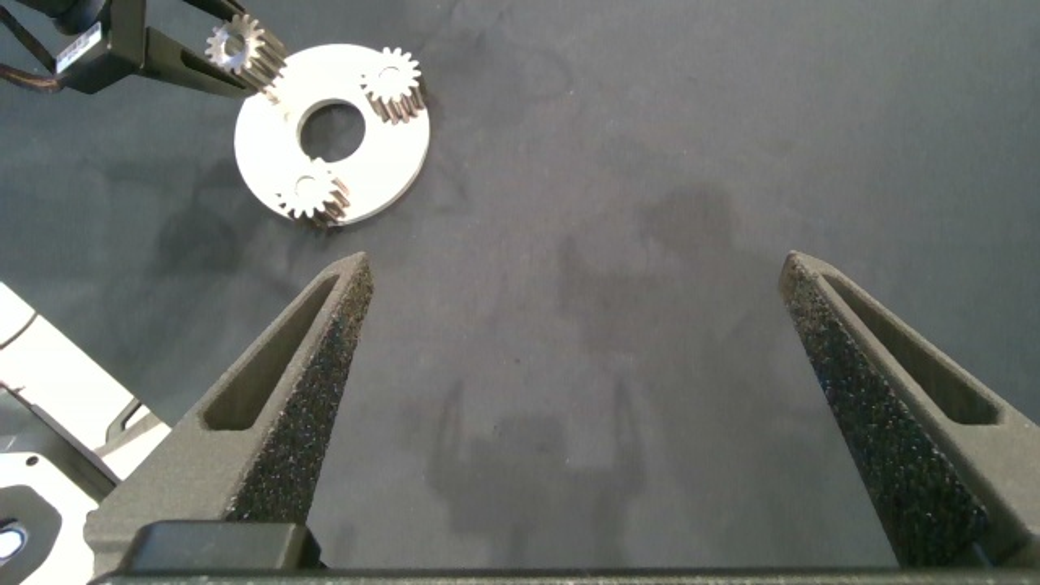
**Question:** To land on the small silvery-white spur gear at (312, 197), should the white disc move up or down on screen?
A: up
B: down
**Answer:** B: down

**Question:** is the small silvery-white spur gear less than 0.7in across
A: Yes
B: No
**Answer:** B: No

